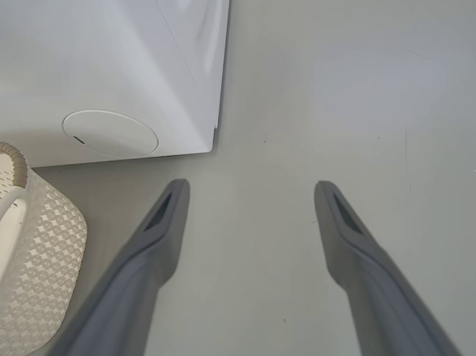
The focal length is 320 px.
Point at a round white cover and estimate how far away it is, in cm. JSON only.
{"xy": [109, 132], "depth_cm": 36.7}
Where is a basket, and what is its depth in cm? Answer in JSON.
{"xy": [48, 227], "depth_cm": 33.1}
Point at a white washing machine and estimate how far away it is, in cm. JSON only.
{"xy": [55, 35], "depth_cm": 24.2}
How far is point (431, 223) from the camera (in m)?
0.32
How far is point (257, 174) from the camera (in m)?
0.39
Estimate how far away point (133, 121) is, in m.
0.35
